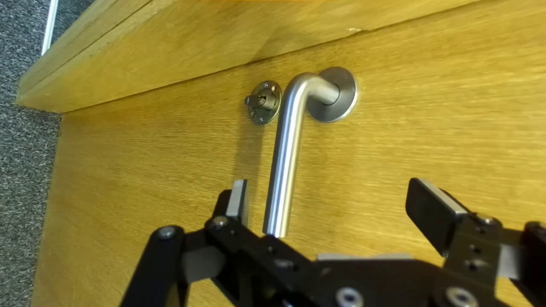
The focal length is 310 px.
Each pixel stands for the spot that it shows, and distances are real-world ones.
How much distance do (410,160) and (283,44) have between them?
154 millimetres

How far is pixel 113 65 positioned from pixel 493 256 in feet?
1.501

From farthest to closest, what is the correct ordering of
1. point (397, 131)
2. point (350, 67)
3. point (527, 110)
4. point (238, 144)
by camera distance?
point (238, 144) → point (350, 67) → point (397, 131) → point (527, 110)

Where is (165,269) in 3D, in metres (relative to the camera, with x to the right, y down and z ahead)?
(-0.031, 0.033, 0.090)

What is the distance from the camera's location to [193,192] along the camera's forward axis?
1.321 ft

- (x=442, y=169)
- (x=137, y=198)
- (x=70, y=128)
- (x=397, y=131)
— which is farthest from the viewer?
(x=70, y=128)

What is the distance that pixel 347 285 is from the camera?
77mm

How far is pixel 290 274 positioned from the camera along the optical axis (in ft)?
0.275

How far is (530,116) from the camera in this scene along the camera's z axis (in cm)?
17.0

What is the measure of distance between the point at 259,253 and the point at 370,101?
0.181 m

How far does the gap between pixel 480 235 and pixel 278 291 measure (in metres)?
0.072

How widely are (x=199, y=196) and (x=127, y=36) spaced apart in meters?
0.197

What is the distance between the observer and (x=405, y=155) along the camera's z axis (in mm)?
215

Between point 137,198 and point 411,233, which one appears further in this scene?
point 137,198

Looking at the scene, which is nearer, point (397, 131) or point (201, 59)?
point (397, 131)

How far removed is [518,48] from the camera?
0.580ft

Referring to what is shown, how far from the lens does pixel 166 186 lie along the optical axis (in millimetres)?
458

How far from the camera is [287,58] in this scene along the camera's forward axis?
31.0cm

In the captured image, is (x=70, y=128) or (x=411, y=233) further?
(x=70, y=128)

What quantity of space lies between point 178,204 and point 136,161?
17.3 centimetres

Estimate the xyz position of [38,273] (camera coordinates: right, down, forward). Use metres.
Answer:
(-0.719, 0.361, 0.953)

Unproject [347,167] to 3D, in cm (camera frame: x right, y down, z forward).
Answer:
(5.8, 1.0, 24.6)

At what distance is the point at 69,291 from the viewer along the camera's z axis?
71.5 centimetres
